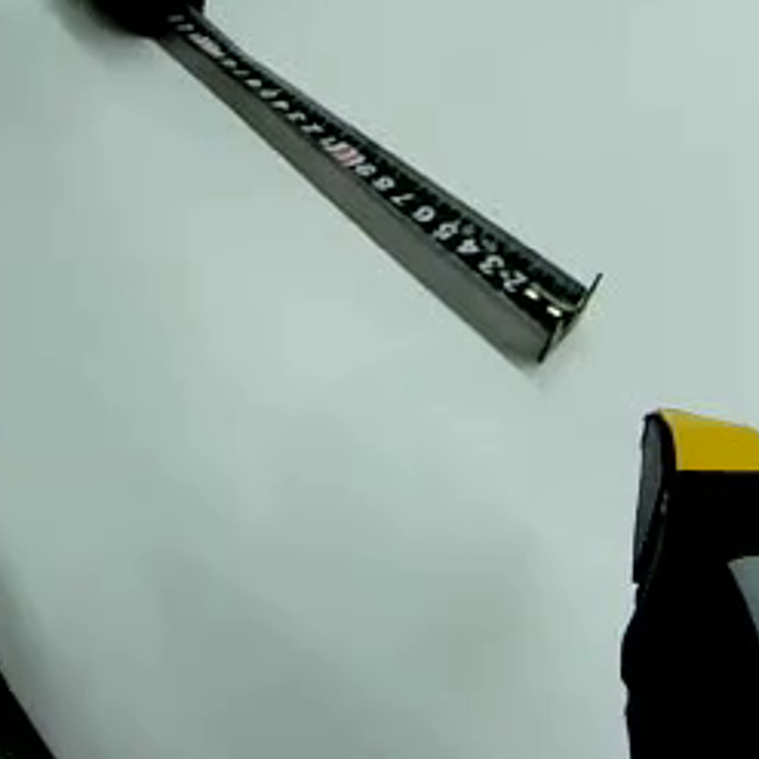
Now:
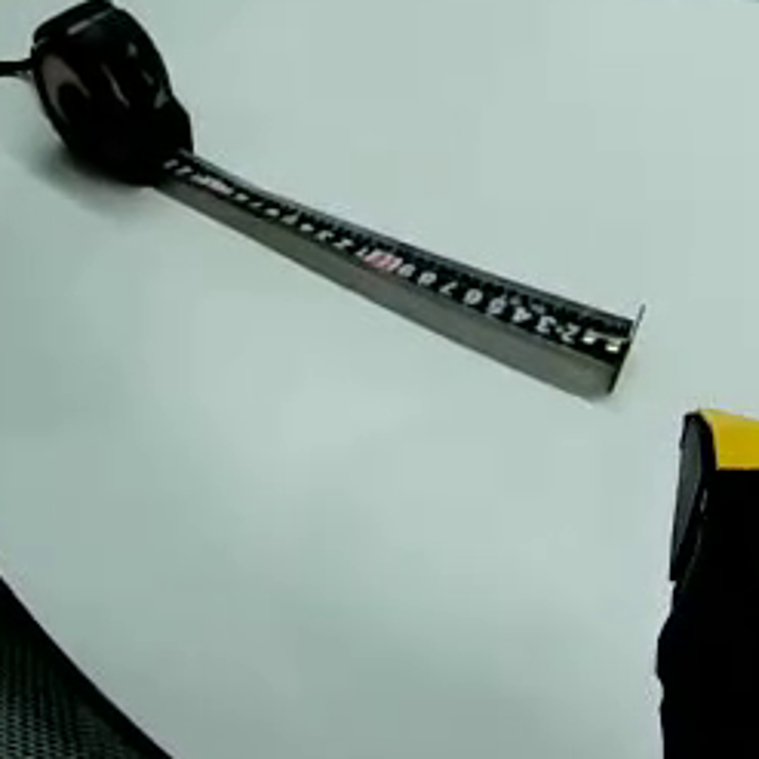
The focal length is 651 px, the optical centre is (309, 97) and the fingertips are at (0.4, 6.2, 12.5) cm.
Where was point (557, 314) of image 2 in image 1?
[507, 258]
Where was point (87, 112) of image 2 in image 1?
out of view
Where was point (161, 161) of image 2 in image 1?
[166, 14]
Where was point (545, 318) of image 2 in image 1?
[493, 257]
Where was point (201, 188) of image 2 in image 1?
[196, 48]
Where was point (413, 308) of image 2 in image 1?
[363, 214]
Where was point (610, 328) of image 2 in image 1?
[560, 289]
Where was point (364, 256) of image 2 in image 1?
[328, 146]
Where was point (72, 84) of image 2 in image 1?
out of view
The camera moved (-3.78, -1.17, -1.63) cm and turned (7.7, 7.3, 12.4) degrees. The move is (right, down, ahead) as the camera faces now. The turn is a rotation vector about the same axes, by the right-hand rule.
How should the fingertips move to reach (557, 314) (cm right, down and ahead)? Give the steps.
Same point in image 1: (507, 258)
Lens distortion: too large to triangulate
Estimated depth ~ 21.1 cm
Right of the camera ~ 8.8 cm
Down from the camera ~ 7.7 cm
Offset = (right, down, depth) - fingertips = (8.8, 7.7, 21.1) - (0.4, 6.2, 12.5) = (8.4, 1.5, 8.6) cm
Between the fingers? no
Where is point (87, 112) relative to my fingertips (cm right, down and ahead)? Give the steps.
Same point in image 1: out of view, so can't triangulate
Estimated depth ~ 32.3 cm
Right of the camera ~ -11.5 cm
Down from the camera ~ 0.7 cm
Offset = (right, down, depth) - fingertips = (-11.5, 0.7, 32.3) - (0.4, 6.2, 12.5) = (-11.9, -5.5, 19.8) cm
Between the fingers? no
